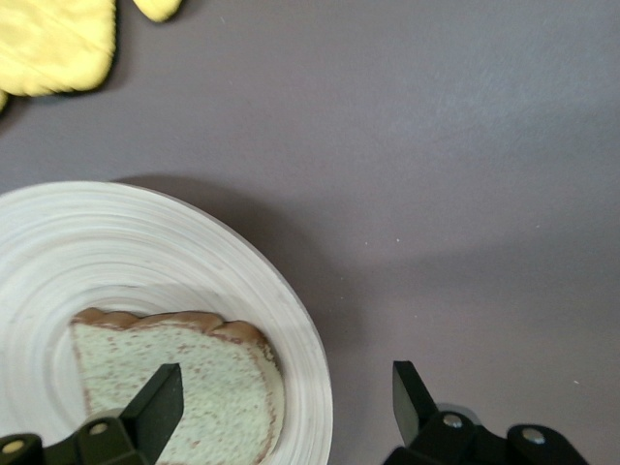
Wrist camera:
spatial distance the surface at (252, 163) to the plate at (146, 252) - 9 cm
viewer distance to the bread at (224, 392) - 24 cm
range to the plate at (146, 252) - 24 cm
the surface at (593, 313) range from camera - 26 cm
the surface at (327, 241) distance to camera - 26 cm
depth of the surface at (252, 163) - 26 cm
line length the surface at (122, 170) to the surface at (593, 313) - 34 cm
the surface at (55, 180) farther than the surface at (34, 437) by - 16 cm
